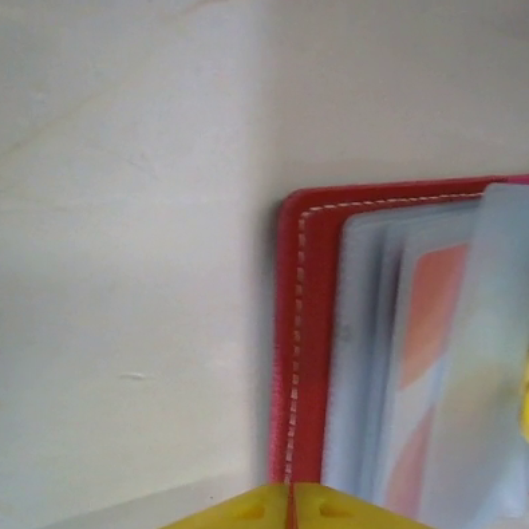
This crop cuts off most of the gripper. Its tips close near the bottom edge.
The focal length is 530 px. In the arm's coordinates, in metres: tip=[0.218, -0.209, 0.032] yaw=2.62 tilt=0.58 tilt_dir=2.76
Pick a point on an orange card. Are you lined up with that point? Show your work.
Orange card: pixel (437, 308)
Where the gripper would land: (245, 460)
Error right in the picture ~ 0.046 m
Error up in the picture ~ 0.025 m
Picture right, in the arm's axes = (cos(yaw), sin(yaw)) = (cos(2.62), sin(2.62)) = (-0.867, 0.498)
Picture up, in the arm's axes = (-sin(yaw), cos(yaw)) = (-0.498, -0.867)
Move = error right * picture right + error up * picture up = 0.046 * (-0.867, 0.498) + 0.025 * (-0.498, -0.867) = (-0.052, 0.001) m
Goal = tip + move = (0.218, -0.209) + (-0.052, 0.001) = (0.166, -0.208) m
Distance to move = sqrt((-0.052)**2 + 0.001**2) = 0.052 m
Lined up (within 0.02 m)? 0.052 >= 0.02, so no
